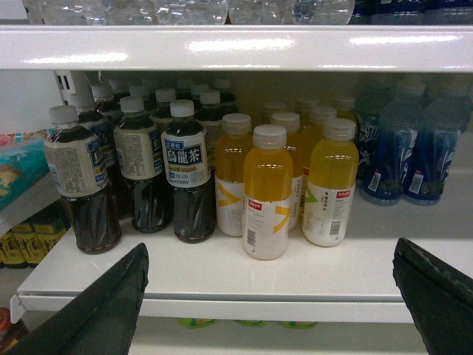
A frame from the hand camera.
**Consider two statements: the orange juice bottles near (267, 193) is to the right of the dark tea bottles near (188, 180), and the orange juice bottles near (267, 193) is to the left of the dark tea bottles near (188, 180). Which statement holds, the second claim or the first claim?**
the first claim

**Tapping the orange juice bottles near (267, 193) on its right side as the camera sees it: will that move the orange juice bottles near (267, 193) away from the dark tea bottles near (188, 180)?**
no

